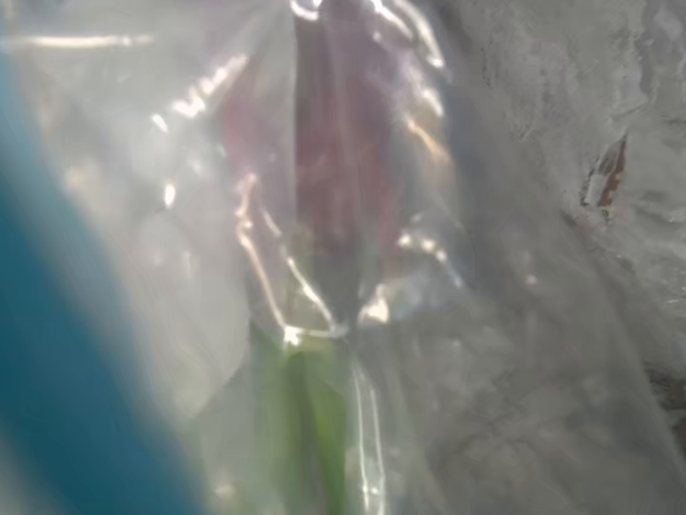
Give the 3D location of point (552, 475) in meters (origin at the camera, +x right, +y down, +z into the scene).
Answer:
(0.073, 0.072, 0.167)

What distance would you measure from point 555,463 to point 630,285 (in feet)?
0.269

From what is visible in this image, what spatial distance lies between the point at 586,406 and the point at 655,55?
0.210m

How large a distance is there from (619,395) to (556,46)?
0.204 metres

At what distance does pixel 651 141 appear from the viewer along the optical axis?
0.251 metres

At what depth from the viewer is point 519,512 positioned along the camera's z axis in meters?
0.161

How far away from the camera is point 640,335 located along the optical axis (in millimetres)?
194

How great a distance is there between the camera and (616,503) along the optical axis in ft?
0.529

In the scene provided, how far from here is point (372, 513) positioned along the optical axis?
0.537 ft

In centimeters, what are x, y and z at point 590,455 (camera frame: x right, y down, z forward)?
(8.8, 6.6, 17.0)

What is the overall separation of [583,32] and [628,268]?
163mm

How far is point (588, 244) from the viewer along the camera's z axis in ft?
0.719

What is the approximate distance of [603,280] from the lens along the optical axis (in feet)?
0.686

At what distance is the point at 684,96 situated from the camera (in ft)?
0.877

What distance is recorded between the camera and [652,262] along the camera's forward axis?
0.212 meters

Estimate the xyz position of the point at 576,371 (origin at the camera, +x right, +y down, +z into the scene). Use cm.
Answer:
(9.0, 4.2, 18.8)
